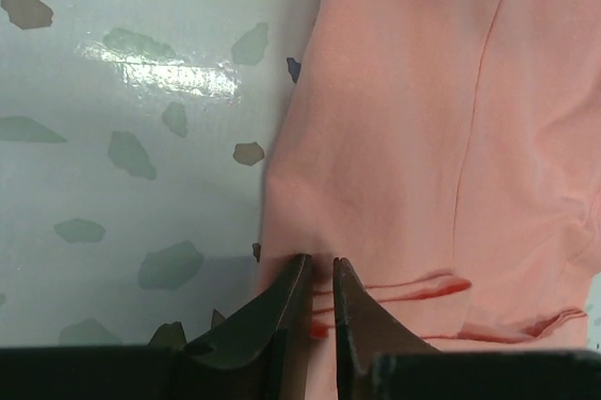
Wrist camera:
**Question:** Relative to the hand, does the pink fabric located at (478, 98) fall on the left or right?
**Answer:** Right, as far as I can tell.

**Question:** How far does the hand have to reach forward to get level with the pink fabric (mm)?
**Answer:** Approx. 73 mm.

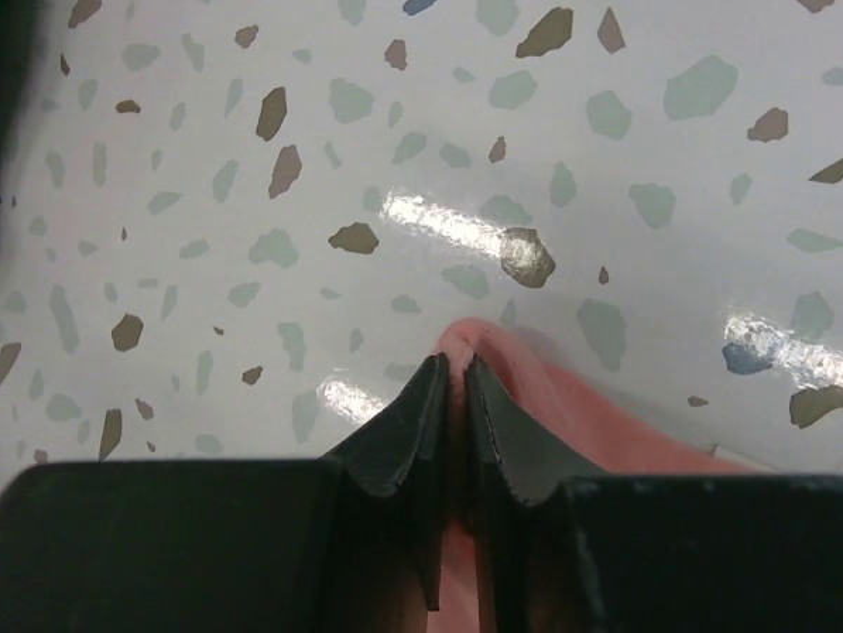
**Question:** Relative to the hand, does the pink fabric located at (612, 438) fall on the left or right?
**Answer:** Right, as far as I can tell.

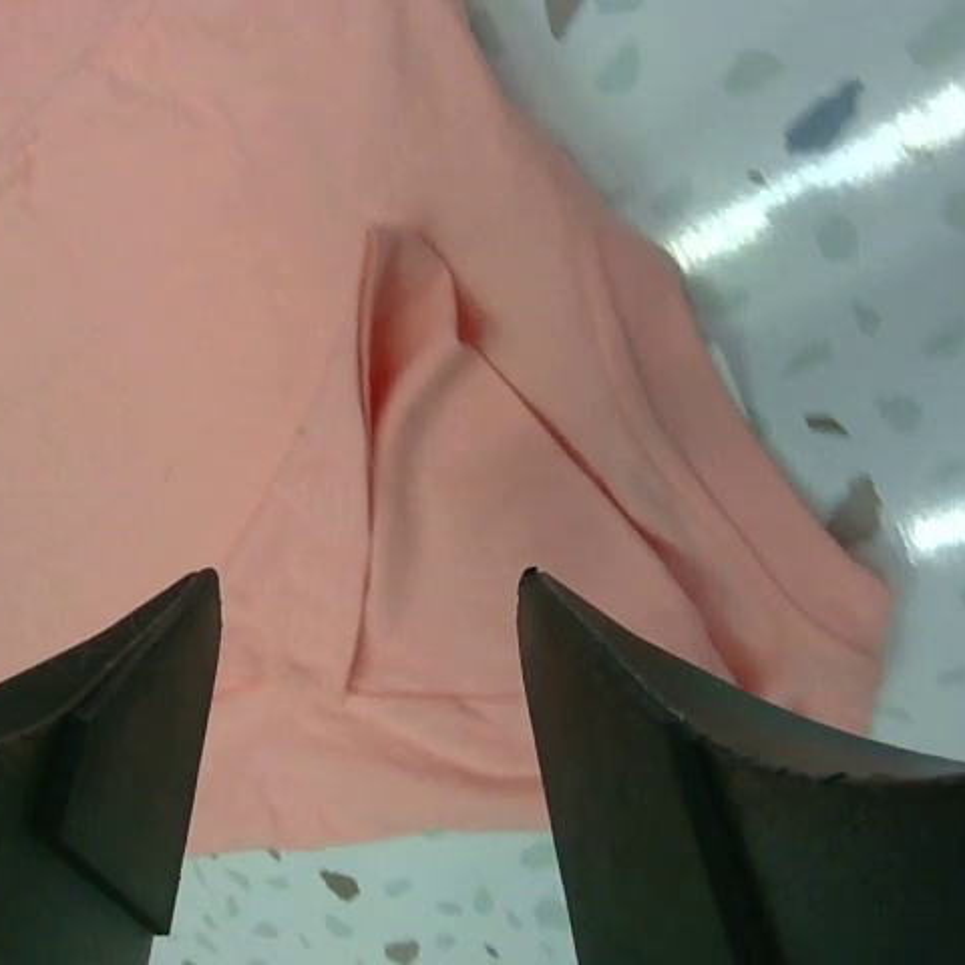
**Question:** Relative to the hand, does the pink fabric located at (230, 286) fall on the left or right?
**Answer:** Left, as far as I can tell.

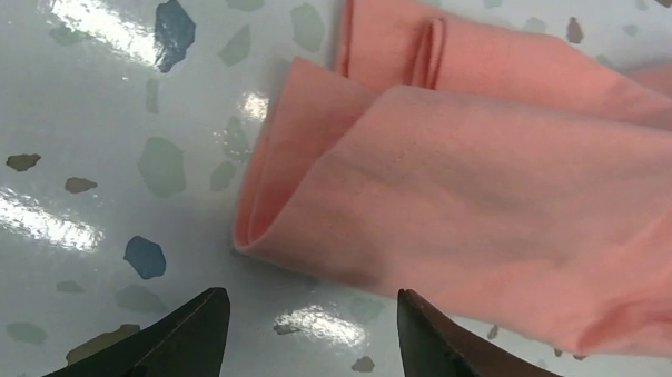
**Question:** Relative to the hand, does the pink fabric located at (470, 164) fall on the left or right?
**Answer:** Right, as far as I can tell.

